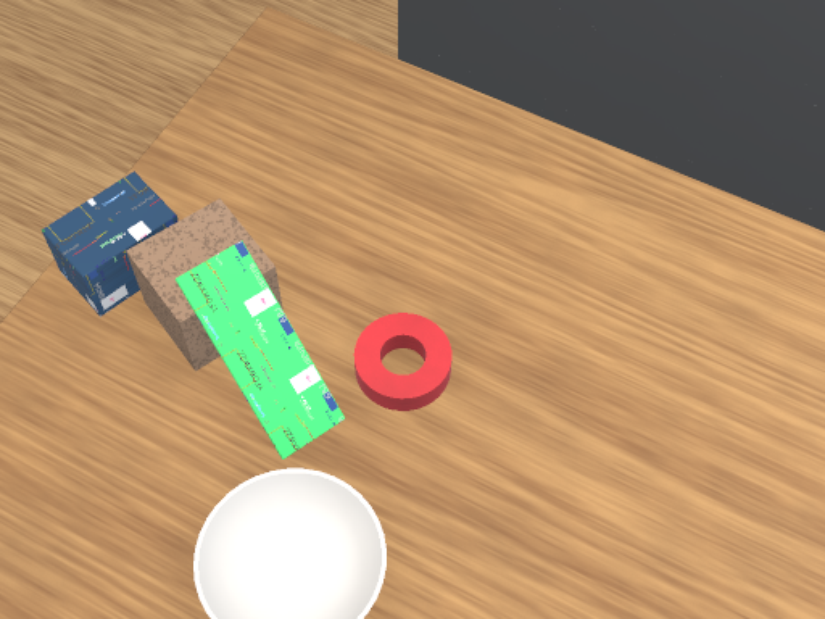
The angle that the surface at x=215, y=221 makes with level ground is 0°.
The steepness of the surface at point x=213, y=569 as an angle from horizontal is 42°.
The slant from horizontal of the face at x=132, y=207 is 0°.
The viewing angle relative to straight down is 31°.
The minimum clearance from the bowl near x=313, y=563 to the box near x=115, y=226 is 0.18 m.
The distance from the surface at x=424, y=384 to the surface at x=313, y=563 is 0.14 m.
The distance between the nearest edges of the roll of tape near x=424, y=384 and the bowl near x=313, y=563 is 0.07 m.
